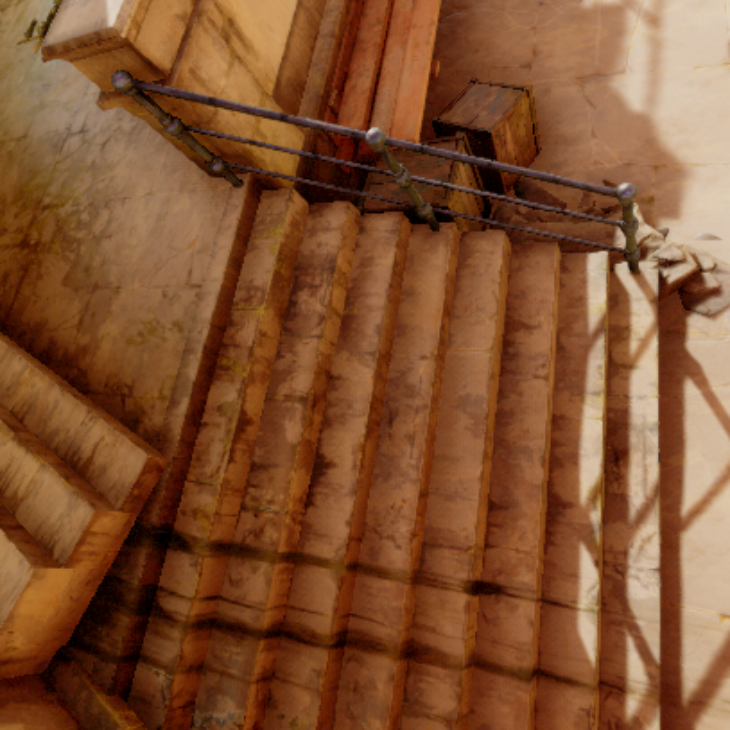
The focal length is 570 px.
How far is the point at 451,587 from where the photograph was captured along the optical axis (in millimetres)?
3158

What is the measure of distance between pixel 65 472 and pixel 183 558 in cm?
77

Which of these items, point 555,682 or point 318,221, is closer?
point 555,682

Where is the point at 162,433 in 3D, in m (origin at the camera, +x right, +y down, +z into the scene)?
(-1.09, 0.35, 3.21)

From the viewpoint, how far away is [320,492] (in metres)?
3.28

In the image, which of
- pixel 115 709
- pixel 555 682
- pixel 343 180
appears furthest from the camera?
pixel 343 180

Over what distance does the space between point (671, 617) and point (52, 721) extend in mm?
3110

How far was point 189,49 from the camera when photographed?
281 centimetres

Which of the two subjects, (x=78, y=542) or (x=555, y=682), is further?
(x=555, y=682)

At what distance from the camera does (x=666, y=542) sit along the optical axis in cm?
337

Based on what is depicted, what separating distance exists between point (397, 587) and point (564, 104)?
13.6 feet

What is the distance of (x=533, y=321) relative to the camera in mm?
3555

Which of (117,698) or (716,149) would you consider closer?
(117,698)

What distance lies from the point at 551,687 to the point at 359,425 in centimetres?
168

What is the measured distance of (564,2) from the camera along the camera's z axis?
5373 millimetres

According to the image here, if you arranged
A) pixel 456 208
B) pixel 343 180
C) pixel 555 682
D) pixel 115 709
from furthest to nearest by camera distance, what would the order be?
pixel 343 180 → pixel 456 208 → pixel 555 682 → pixel 115 709

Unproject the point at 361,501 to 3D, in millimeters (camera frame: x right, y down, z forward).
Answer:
(-13, 727, 3257)

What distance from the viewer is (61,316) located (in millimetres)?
3910

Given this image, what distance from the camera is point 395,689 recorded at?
303 cm

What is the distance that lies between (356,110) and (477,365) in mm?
2091

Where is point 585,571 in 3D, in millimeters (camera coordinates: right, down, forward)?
(1210, 1104, 3242)

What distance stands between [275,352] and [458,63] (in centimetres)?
376

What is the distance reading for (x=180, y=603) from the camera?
301cm
